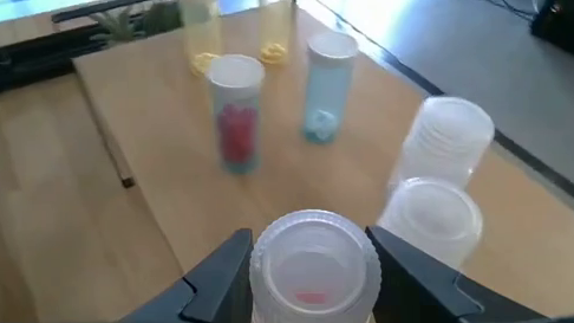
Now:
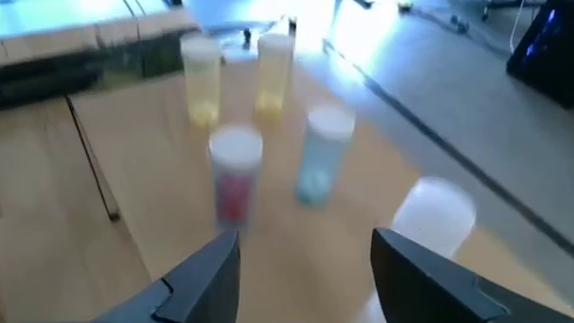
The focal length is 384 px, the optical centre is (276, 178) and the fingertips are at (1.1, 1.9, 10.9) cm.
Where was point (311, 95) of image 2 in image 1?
[313, 30]
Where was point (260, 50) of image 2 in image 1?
out of view
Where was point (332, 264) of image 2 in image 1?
[341, 196]
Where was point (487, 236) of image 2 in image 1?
[504, 160]
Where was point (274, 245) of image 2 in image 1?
[282, 182]
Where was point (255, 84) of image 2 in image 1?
[259, 33]
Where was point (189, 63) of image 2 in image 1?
[186, 2]
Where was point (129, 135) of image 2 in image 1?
[131, 86]
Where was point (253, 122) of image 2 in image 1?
[255, 57]
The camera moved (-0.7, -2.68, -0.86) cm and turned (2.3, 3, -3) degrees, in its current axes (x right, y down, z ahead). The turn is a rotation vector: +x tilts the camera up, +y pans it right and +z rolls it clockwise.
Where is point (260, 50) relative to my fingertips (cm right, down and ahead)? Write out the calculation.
Same point in image 1: out of view, so can't triangulate
Depth ≈ 26.1 cm
Right of the camera = (x - centre x) × depth / focal length = (260 - 276) × 26.1 / 384 = -1.1 cm
Down from the camera = (y - centre y) × depth / focal length = (50 - 178) × 26.1 / 384 = -8.7 cm
From the fingertips = (right, down, depth) - fingertips = (-1.1, -8.7, 26.1) - (1.1, 1.9, 10.9) = (-2.2, -10.6, 15.2) cm
Between the fingers? no
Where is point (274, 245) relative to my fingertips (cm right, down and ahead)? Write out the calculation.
Same point in image 1: (282, 182)
Lens distortion: small
Without the rotation = (282, 182) rotated by (-2.3, -3, 3) degrees = (261, 197)
Parallax in y = 197 - 245 = -48 px
Pixels from centre = 197 - 178 = 19 px
Depth = (focal length × move down - pixels from centre × move ahead) / parallax = (384 × (-2.68) - 19 × (-0.86)) / (-48) = (-1029.12 - (-16.34)) / (-48) = -1012.78 / (-48) = 21.1 cm
Right of the camera = (x - centre x) × depth / focal length = (274 - 276) × 21.1 / 384 = -0.1 cm
Down from the camera = (y - centre y) × depth / focal length = (245 - 178) × 21.1 / 384 = 3.7 cm
From the fingertips = (right, down, depth) - fingertips = (-0.1, 3.7, 21.1) - (1.1, 1.9, 10.9) = (-1.2, 1.8, 10.2) cm
Between the fingers? no
